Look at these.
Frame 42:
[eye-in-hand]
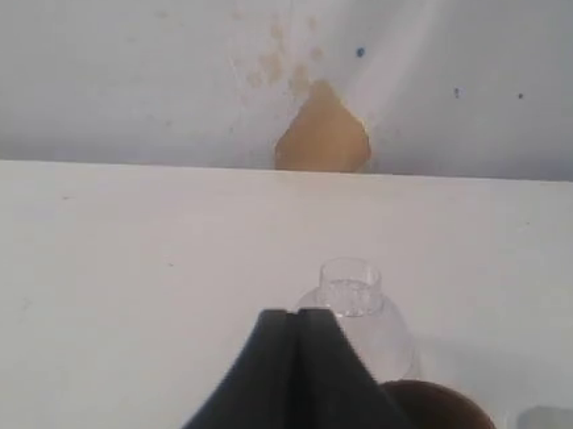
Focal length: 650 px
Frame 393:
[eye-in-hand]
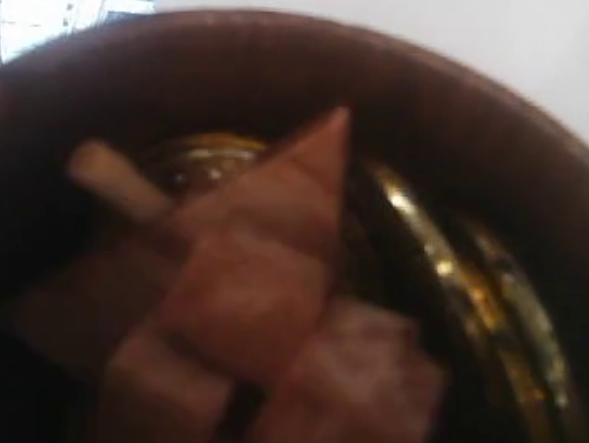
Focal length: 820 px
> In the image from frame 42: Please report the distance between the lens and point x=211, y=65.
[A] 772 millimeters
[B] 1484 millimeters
A
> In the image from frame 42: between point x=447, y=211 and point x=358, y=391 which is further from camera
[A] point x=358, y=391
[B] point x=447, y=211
B
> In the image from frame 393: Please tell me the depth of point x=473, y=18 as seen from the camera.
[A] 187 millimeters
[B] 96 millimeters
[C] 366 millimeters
C
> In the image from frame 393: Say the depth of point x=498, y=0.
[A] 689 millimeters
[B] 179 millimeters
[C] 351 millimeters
C
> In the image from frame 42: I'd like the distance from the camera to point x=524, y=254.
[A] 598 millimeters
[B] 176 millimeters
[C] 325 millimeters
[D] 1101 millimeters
A
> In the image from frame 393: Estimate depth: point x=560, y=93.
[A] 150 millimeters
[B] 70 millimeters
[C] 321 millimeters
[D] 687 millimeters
C
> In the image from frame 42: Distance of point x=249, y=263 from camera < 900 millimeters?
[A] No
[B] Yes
B
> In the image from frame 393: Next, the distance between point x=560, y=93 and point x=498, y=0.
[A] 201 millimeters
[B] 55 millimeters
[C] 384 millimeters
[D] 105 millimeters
B
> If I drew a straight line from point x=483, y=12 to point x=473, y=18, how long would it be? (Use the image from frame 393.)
6 millimeters
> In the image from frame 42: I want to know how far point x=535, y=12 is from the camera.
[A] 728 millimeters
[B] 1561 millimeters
A
